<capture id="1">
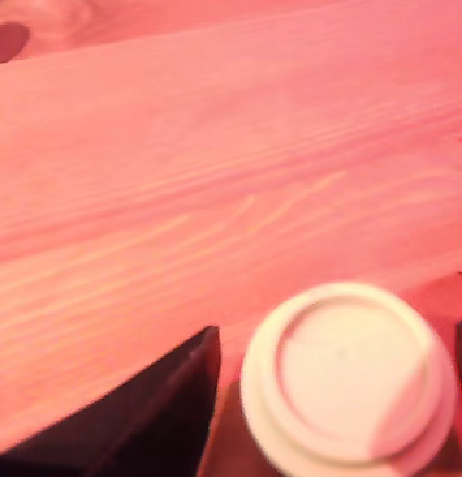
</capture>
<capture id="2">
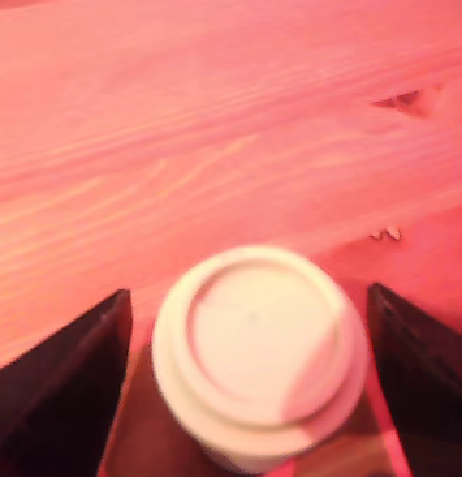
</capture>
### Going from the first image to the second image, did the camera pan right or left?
right

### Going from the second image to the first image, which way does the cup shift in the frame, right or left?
right

